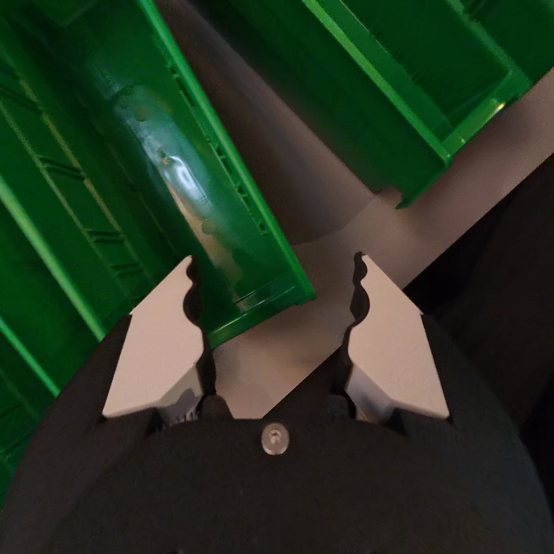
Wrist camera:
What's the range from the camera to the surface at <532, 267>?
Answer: Approximately 21.0 cm
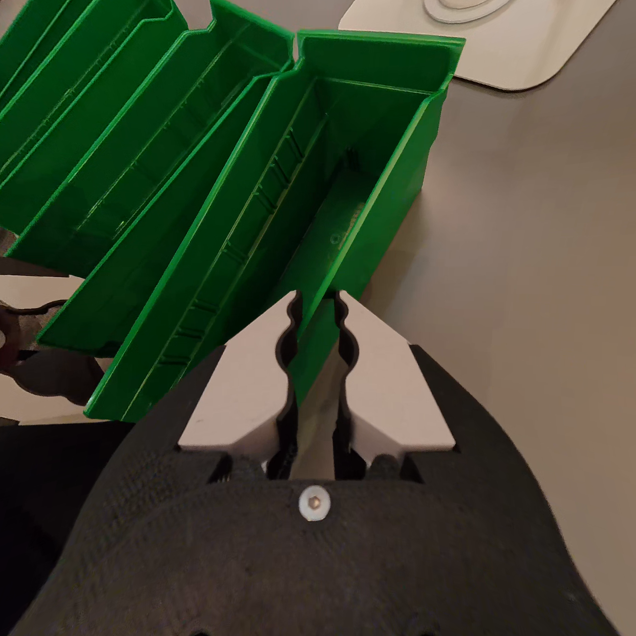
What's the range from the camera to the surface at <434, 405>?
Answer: Approximately 7.3 cm
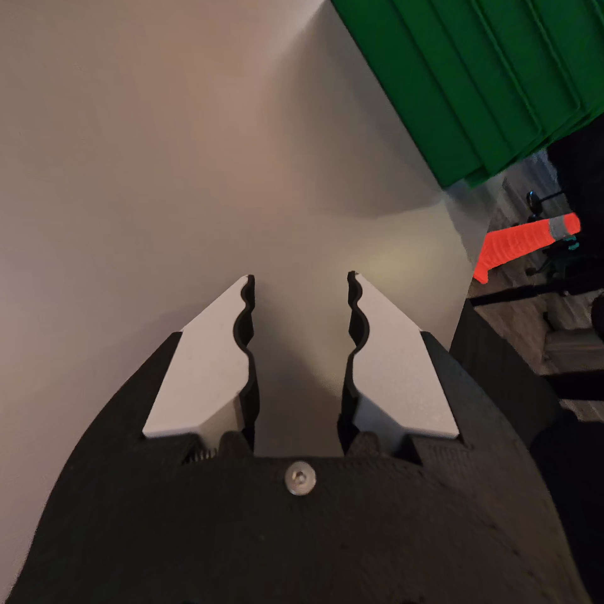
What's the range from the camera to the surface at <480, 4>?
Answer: Approximately 21.8 cm
